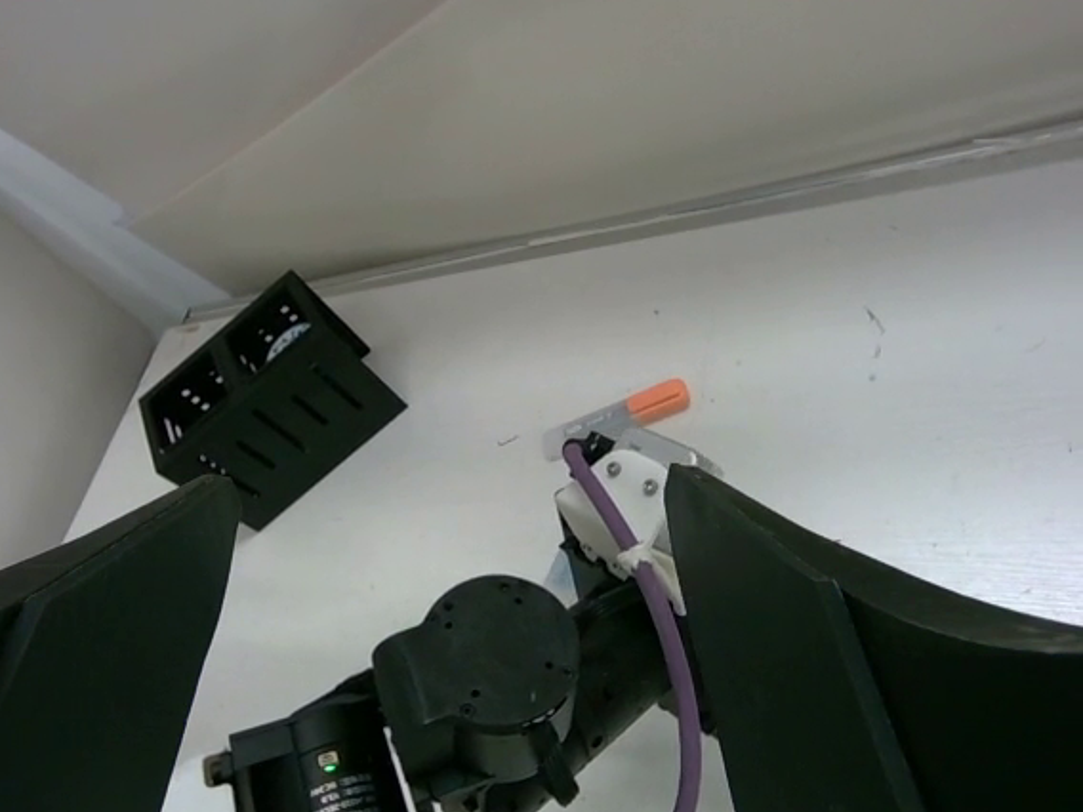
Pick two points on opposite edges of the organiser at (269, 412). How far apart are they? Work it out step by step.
Actual size ~ 16.1 cm
Edge pixels: (206, 343), (322, 477)
Size in the image = sqrt((322 - 206)**2 + (477 - 343)**2) = 177 px
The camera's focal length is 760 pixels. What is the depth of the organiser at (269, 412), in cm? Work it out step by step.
Depth = focal length * actual size / size in the image = 760 * 16.1 / 177 = 69.1 cm
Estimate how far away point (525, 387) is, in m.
0.657
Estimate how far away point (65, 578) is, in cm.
9.1
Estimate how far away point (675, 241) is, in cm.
66.6
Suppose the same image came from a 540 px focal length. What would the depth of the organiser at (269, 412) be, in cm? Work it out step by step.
Depth = focal length * actual size / size in the image = 540 * 16.1 / 177 = 49.1 cm
